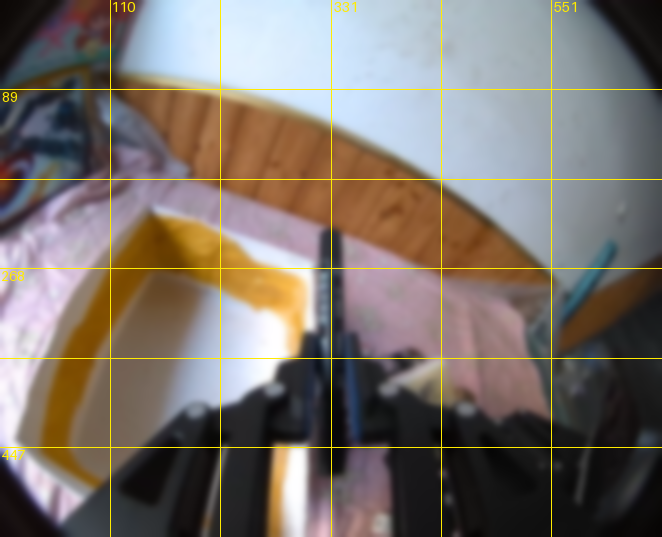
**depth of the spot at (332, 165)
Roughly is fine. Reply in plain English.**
About 527 millimetres from the camera.

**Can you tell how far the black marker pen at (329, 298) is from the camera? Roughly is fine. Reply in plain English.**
Around 130 millimetres.

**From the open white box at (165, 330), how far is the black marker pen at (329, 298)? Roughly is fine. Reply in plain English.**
Looks like 261 millimetres.

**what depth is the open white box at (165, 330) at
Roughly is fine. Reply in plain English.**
I'd say 274 millimetres.

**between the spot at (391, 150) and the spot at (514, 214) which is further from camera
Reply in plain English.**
The spot at (514, 214) is the more distant one.

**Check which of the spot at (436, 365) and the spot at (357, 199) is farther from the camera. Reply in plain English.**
The spot at (357, 199), I'd say.

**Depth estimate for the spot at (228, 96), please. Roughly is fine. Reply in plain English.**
I'd estimate 414 millimetres.

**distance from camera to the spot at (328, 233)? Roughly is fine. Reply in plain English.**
The spot at (328, 233) sits about 151 millimetres away.

